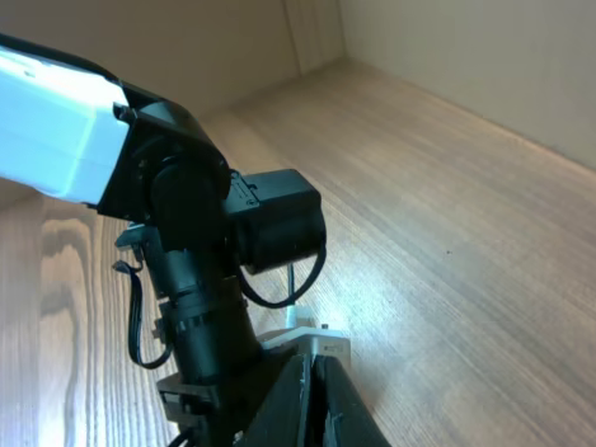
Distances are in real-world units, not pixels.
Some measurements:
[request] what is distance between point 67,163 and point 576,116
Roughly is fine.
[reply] 0.51 m
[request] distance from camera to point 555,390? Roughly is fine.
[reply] 0.31 m
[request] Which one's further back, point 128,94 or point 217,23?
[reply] Point 217,23
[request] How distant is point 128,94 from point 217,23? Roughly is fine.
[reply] 0.57 m
